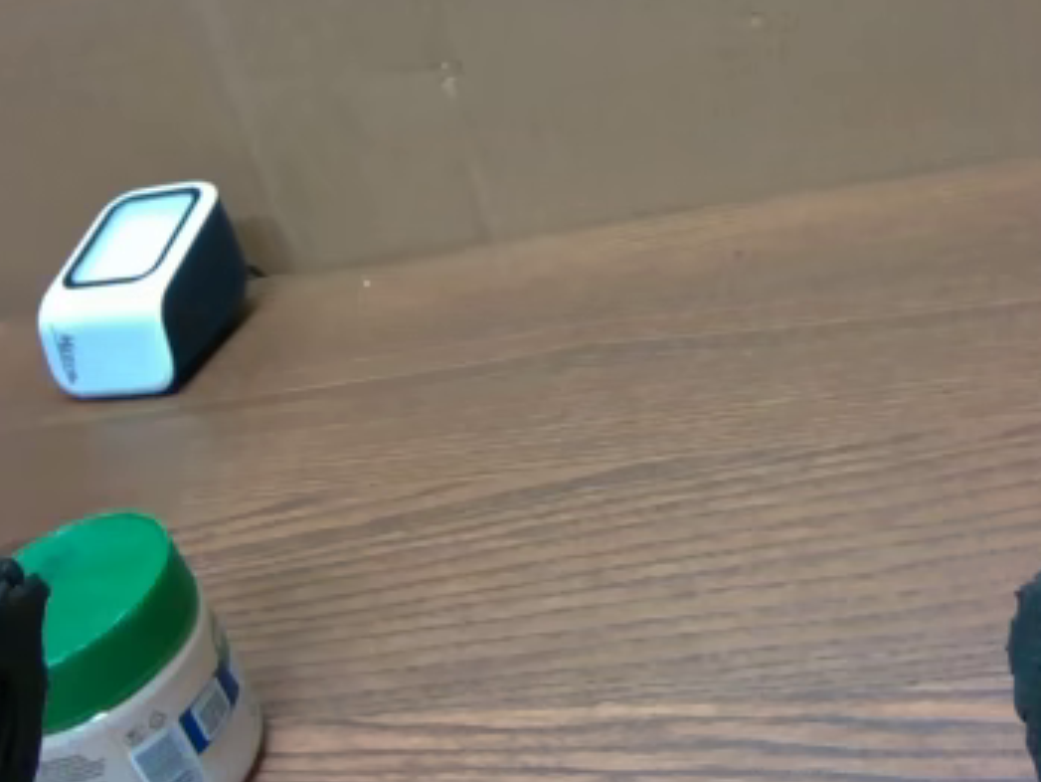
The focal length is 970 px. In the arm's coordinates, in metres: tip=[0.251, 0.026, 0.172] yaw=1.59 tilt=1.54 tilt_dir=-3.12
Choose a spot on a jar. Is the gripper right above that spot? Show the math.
Jar: pixel (153, 720)
Where the gripper would land: below the picture
Offset right in the picture ≈ -0.150 m
Offset up in the picture ≈ 0.118 m
Picture right, in the arm's axes = (cos(yaw), sin(yaw)) = (cos(1.59), sin(1.59)) = (-0.019, 1.000)
Picture up, in the arm's axes = (-sin(yaw), cos(yaw)) = (-1.000, -0.019)
Move = offset right × picture right + offset up × picture up = -0.150 × (-0.019, 1.000) + 0.118 × (-1.000, -0.019) = (-0.115, -0.152) m
Target = tip + move = (0.251, 0.026) + (-0.115, -0.152) = (0.136, -0.126) m
Distance to move = √((-0.115)² + (-0.152)²) = 0.191 m
Lined up (within 0.02 m)? 0.191 ≥ 0.02, so no
